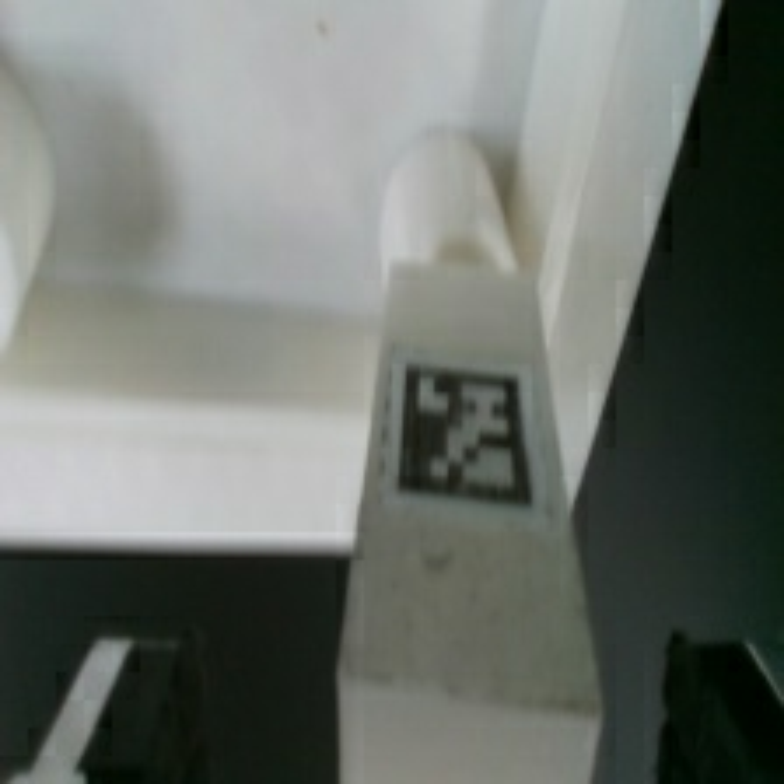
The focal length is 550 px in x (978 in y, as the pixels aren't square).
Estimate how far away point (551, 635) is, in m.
0.07
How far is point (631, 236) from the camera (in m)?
0.13
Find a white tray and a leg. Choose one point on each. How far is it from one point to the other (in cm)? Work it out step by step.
White tray: pixel (176, 351), depth ≈ 14.6 cm
Leg: pixel (456, 491), depth ≈ 8.4 cm
Gap in the image plane ≈ 6.9 cm
Depth gap = 14.6 - 8.4 = 6.2 cm
Total distance = sqrt(gap in the image plane^2 + depth gap^2) = sqrt(6.9^2 + 6.2^2) = 9.3 cm
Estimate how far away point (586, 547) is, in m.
0.22
